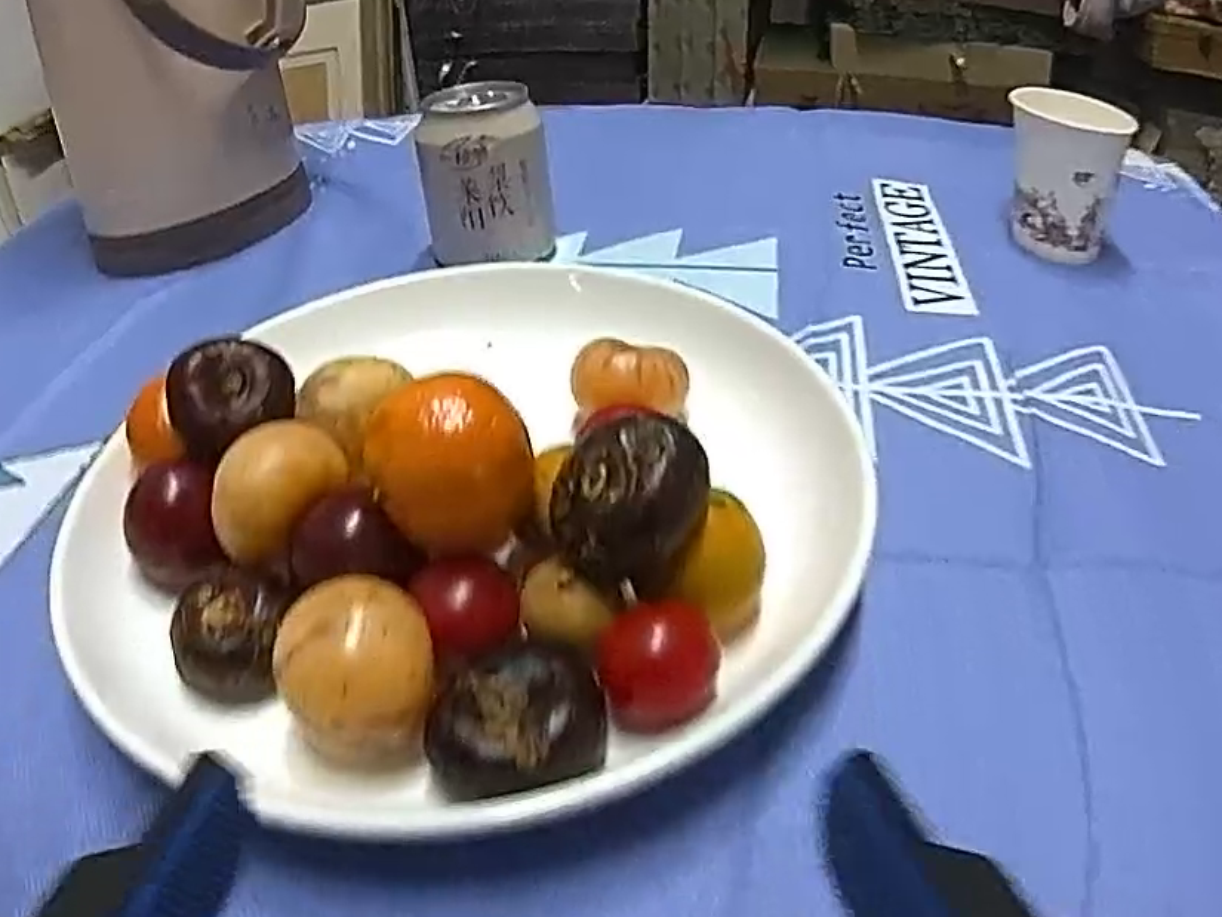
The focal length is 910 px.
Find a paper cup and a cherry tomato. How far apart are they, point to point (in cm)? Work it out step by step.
Paper cup: at (1067, 141), depth ≈ 37.1 cm
Cherry tomato: at (656, 657), depth ≈ 21.2 cm
Gap across the image ≈ 33.1 cm
Depth gap = 37.1 − 21.2 = 15.9 cm
Total distance = √(gap across the image² + depth gap²) = √(33.1² + 15.9²) = 36.7 cm
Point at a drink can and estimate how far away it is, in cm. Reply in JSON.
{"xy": [483, 135], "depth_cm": 40.1}
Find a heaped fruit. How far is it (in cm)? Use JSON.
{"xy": [228, 388], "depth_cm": 27.5}
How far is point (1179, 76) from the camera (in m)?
0.944
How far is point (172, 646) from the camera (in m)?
0.245
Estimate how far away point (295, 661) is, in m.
0.207
